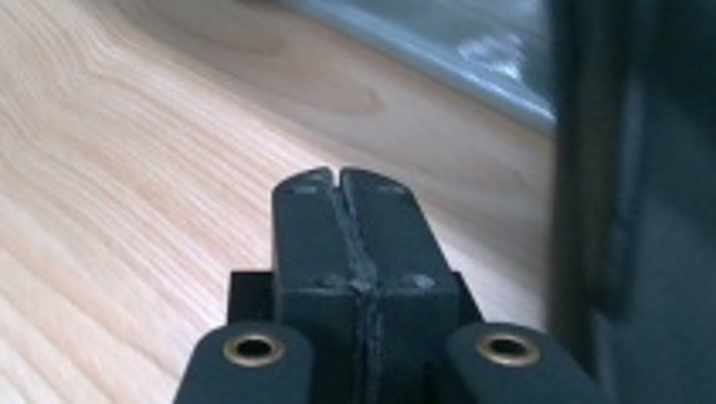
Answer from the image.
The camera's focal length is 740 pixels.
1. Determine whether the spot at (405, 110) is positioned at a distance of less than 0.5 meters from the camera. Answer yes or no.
yes
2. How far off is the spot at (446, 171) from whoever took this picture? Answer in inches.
8.1 inches
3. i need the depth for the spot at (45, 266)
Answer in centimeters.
20.1 centimeters
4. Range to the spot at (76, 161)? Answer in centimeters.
22.3 centimeters
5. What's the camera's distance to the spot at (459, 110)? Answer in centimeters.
21.7 centimeters
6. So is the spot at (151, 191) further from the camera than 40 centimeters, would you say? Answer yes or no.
no
